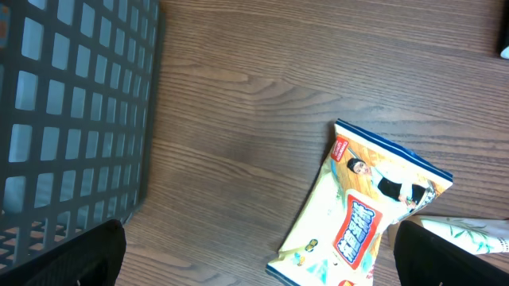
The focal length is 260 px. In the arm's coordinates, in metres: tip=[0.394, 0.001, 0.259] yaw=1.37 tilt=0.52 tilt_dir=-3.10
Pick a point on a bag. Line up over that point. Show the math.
Bag: pixel (377, 183)
Where the gripper would land: (280, 177)
Offset right in the image: about 0.109 m
Offset up in the image: about 0.000 m
Image right, in the arm's axes = (cos(yaw), sin(yaw)) = (cos(1.37), sin(1.37)) = (0.199, 0.980)
Image up, in the arm's axes = (-sin(yaw), cos(yaw)) = (-0.980, 0.199)
Move = offset right * image right + offset up * image up = 0.109 * (0.199, 0.980) + 0.000 * (-0.980, 0.199) = (0.022, 0.107) m
Goal = tip + move = (0.394, 0.001) + (0.022, 0.107) = (0.416, 0.108) m
Length of the move = sqrt(0.022^2 + 0.107^2) = 0.109 m
Lined up before moving (within 0.02 m)? 0.109 >= 0.02, so no
